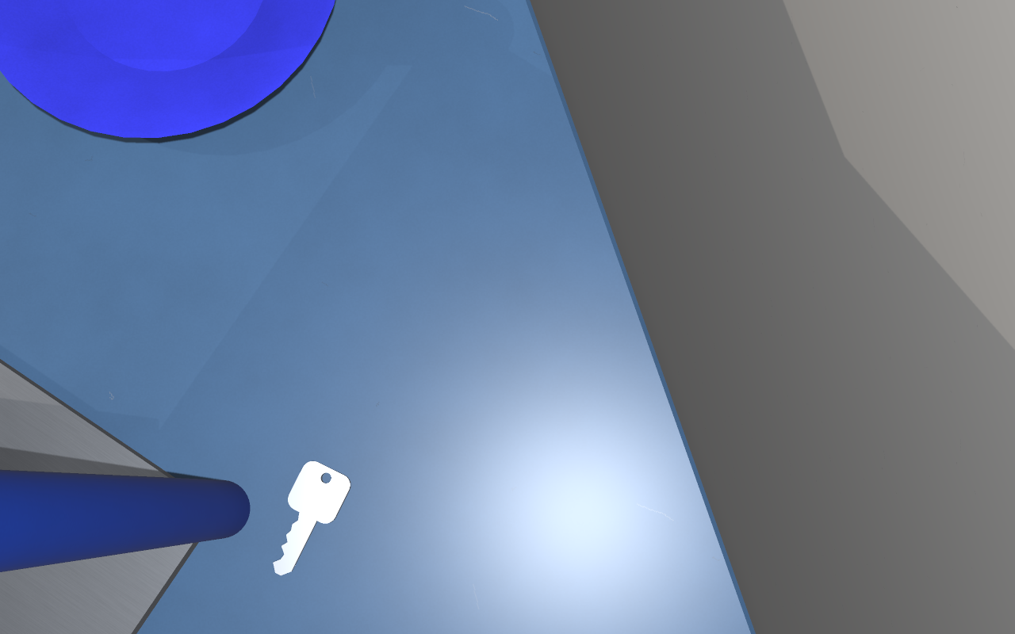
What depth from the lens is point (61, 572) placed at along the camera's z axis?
1.370 ft

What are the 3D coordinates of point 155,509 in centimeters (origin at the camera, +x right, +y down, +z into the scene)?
(-9.9, 5.4, 31.6)

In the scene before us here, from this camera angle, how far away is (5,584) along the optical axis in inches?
16.42

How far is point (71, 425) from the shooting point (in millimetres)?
426

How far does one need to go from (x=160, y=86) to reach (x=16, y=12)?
0.211ft

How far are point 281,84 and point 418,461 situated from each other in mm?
154

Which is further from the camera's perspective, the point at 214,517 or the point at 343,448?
the point at 343,448

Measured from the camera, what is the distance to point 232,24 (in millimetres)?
454

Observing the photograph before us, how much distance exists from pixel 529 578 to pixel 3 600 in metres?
0.194

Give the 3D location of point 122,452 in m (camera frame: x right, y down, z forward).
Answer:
(-0.145, 0.051, 0.424)

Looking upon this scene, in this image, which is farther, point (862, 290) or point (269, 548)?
point (862, 290)

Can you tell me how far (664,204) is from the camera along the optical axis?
3.283 ft

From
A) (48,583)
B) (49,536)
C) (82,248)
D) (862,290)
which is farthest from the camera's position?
(862,290)

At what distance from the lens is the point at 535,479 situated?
42.9cm

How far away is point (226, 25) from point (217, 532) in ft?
0.664

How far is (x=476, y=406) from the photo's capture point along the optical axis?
43.4 centimetres

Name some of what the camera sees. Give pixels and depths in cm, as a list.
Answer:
- key [312,508]: 42.5 cm

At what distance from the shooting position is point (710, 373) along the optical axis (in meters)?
1.044
